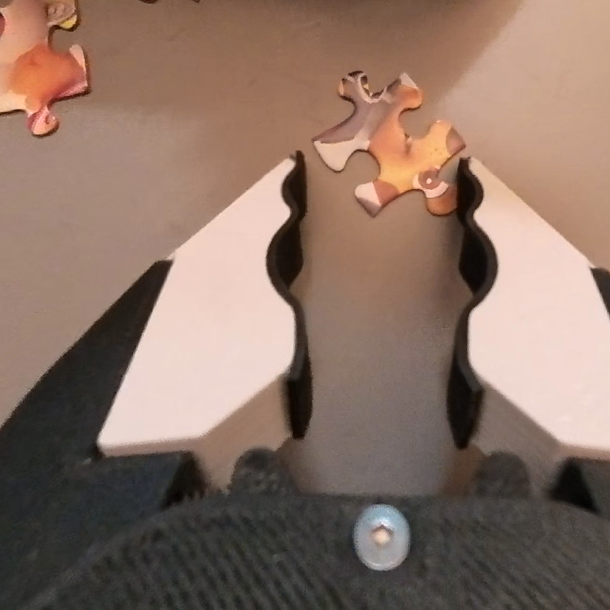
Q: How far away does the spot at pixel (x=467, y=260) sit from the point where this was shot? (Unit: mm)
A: The spot at pixel (x=467, y=260) sits about 106 mm away.
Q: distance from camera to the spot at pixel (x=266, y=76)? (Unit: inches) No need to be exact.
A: I'd say 6 in.
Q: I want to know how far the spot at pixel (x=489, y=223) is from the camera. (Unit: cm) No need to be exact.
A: Its depth is about 10 cm.
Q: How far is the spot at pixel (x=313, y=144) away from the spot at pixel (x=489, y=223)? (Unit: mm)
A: Estimated: 75 mm.
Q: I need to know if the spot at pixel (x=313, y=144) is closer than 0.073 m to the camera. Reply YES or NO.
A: NO
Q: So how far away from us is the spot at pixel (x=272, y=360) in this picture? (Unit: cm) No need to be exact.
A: Close to 8 cm.
